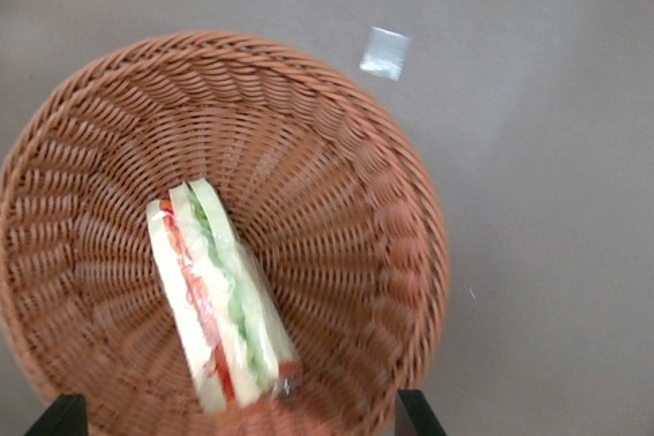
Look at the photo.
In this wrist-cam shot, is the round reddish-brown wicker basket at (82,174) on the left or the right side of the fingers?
left
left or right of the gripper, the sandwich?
left
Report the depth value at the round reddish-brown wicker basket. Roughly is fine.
370 mm
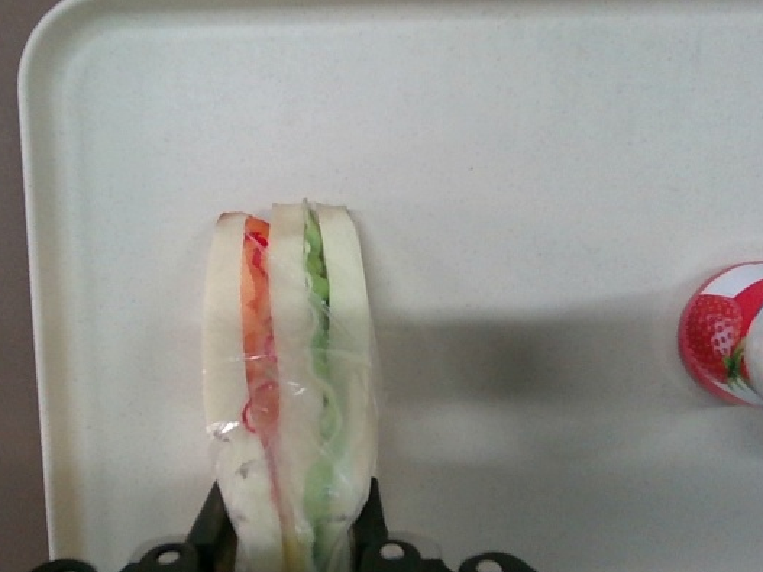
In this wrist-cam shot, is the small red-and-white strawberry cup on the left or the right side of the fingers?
right
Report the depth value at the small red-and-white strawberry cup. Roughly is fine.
168 mm
